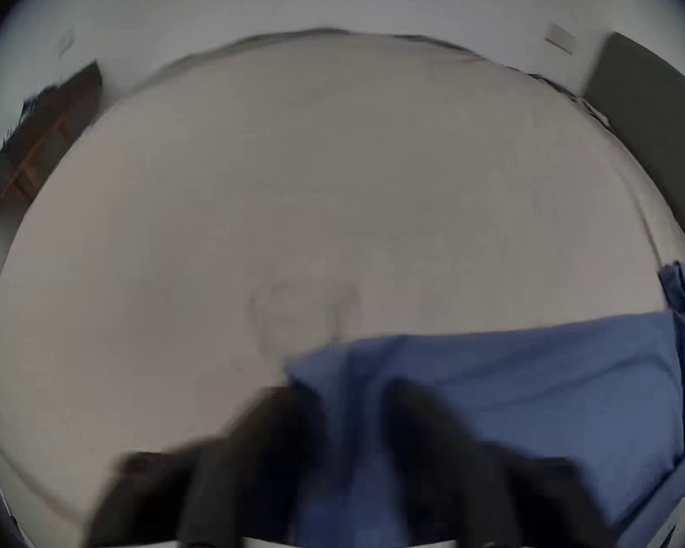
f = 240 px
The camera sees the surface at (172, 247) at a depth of 0.141 m.
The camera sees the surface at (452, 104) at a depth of 0.250 m.
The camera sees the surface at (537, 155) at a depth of 0.209 m.
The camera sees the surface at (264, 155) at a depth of 0.183 m.
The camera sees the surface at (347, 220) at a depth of 0.149 m.
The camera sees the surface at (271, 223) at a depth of 0.148 m.
